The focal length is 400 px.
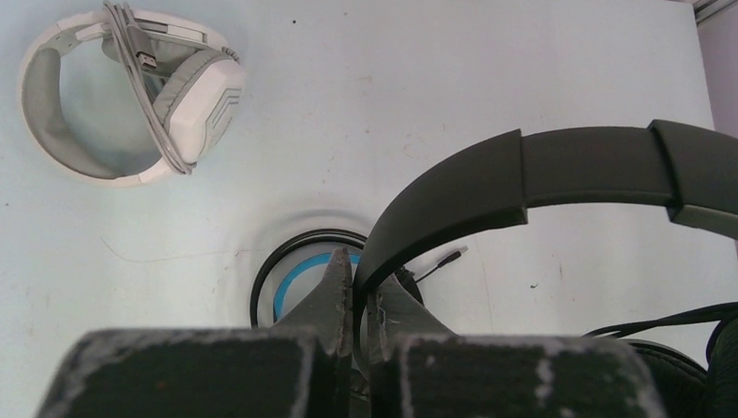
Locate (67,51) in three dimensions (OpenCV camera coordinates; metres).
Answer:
(-0.308, -0.162, 0.409)

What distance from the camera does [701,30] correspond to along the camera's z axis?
0.70 meters

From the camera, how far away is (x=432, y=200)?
8.3 cm

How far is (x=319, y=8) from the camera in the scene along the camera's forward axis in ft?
1.70

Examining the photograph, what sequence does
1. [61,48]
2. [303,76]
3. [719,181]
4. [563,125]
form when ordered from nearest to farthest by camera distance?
[719,181]
[61,48]
[303,76]
[563,125]

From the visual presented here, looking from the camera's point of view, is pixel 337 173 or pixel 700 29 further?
pixel 700 29

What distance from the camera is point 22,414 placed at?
37.9 cm

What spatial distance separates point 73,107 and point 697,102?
884 millimetres

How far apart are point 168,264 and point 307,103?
24.4 centimetres

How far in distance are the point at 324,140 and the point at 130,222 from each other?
9.17 inches

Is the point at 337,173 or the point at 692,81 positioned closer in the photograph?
the point at 337,173

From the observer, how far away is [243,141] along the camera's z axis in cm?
46.9

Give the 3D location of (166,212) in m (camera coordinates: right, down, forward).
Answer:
(-0.221, 0.004, 0.437)

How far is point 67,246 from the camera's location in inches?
16.14

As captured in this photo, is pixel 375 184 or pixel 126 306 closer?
pixel 126 306

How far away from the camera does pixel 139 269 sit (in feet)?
1.39

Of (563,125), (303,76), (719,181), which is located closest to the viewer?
(719,181)

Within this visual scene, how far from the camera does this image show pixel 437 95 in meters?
0.54

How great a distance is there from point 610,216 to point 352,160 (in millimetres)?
382

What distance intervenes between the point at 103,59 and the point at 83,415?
53.2 cm

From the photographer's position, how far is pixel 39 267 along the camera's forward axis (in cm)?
40.1

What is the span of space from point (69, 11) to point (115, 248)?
0.894 ft

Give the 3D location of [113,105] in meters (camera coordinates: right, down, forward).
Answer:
(-0.282, -0.114, 0.442)
